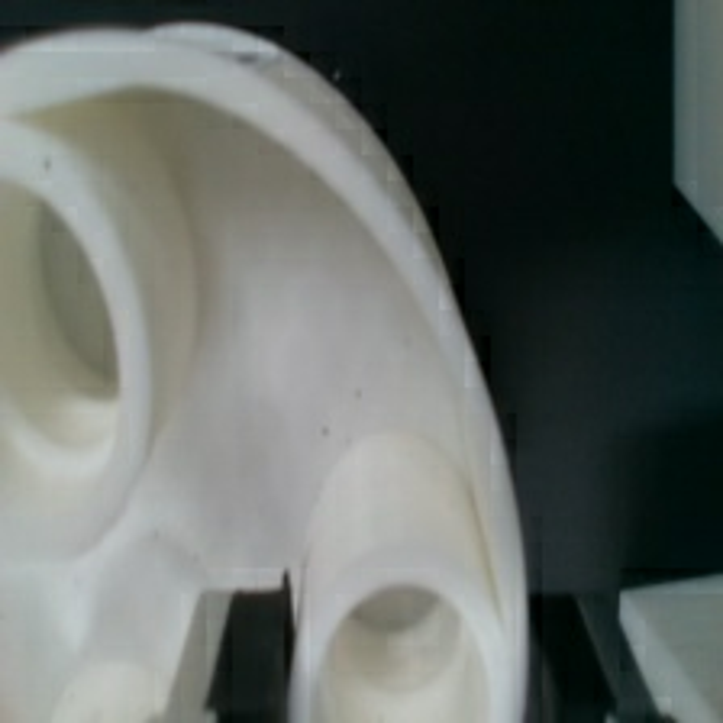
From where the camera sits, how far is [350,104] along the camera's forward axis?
0.279 feet

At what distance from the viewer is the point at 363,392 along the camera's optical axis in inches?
3.23

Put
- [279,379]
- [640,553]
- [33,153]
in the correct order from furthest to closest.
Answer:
[640,553] → [279,379] → [33,153]

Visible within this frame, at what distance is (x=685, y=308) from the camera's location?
9.6 cm

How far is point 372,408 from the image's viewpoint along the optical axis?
82 millimetres

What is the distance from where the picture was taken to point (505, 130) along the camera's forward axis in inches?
3.45

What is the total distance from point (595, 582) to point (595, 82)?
0.187 ft

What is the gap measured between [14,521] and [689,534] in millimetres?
122

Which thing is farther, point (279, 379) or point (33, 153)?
point (279, 379)

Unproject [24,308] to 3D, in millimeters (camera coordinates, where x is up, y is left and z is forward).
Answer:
(4, 51, 75)

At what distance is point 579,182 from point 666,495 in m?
0.042

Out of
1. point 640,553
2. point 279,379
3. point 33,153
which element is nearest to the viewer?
point 33,153

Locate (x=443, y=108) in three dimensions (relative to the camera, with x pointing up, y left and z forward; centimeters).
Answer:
(2.4, -1.3, 8.7)

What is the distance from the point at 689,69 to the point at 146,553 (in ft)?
0.335

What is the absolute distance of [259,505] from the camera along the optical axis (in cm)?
8.6

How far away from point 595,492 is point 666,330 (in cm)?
2.2

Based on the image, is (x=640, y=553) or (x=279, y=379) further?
(x=640, y=553)

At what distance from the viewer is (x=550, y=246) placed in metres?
0.092

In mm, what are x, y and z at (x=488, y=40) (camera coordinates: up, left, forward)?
(29, -20, 85)

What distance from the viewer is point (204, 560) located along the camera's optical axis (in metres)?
0.088

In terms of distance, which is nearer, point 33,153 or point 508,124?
point 33,153

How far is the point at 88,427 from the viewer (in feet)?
0.259
